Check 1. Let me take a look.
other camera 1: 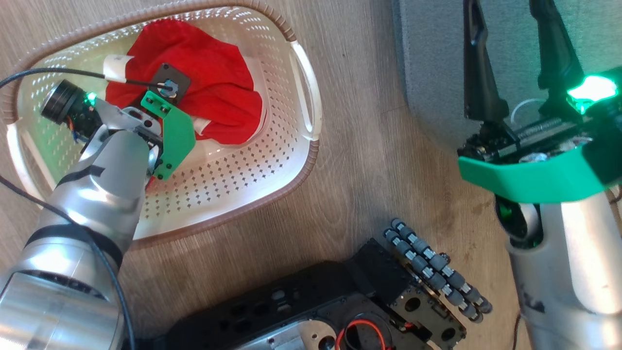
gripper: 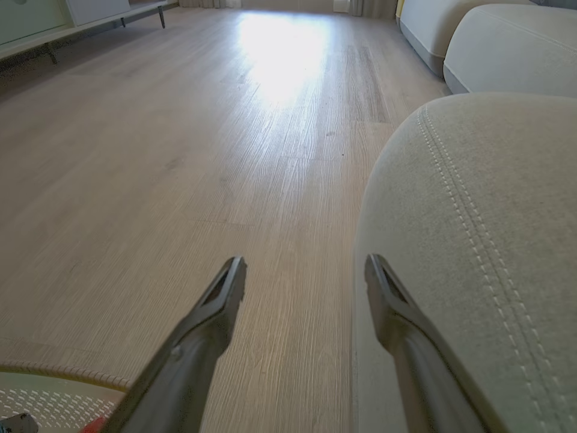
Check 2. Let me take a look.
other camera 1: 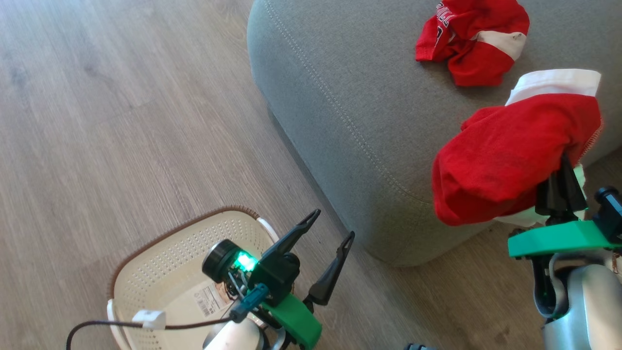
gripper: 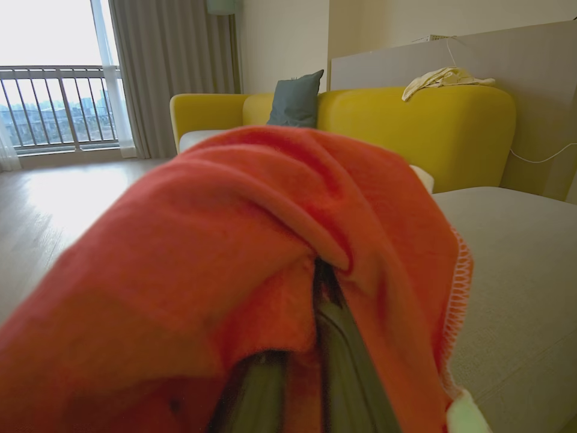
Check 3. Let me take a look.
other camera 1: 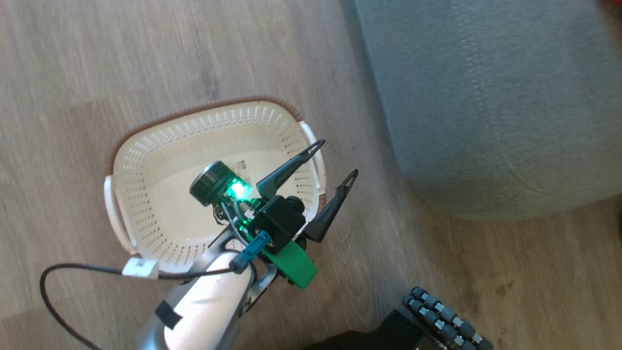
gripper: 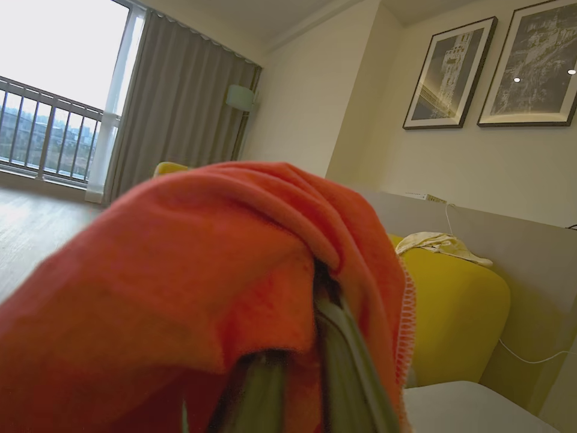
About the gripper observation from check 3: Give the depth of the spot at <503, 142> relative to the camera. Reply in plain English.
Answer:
Its depth is about 143.2 cm.
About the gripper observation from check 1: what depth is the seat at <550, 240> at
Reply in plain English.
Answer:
It's roughly 14.0 cm from the lens.
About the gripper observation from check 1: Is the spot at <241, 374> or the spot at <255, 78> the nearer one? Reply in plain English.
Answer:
It's the spot at <241, 374>.
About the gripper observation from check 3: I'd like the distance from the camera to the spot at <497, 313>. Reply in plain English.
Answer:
About 89.9 cm.
